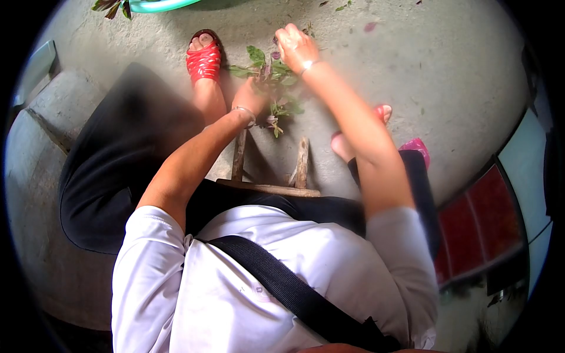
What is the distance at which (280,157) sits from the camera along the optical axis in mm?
644

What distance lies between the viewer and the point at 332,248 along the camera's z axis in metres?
0.165

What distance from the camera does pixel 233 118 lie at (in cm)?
30.4

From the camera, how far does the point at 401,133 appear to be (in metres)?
0.547

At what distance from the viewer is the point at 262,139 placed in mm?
575

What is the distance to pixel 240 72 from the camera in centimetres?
37.4

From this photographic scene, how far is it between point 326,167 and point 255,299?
0.641m

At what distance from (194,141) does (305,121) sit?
0.364 metres

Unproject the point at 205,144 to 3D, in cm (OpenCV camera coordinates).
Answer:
(-10.8, -4.3, 24.1)

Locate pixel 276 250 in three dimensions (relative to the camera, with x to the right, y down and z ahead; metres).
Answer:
(-0.005, 0.073, 0.165)

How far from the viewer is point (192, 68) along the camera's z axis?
1.057ft

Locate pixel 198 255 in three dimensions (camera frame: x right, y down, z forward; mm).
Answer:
(-75, 73, 140)

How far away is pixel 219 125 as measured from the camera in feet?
0.913

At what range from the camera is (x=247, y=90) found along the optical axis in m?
0.350
